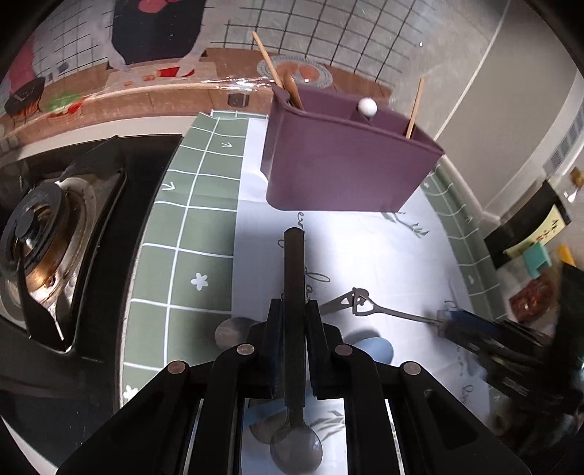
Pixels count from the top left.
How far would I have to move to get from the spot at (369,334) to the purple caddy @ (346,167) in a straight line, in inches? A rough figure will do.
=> 6
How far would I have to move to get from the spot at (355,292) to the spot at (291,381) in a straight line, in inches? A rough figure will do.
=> 5
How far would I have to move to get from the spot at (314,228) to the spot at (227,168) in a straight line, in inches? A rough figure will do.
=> 5
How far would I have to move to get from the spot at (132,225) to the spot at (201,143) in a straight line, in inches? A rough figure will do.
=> 6
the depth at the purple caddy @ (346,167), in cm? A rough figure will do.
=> 19
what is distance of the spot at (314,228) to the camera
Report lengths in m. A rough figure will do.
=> 0.22
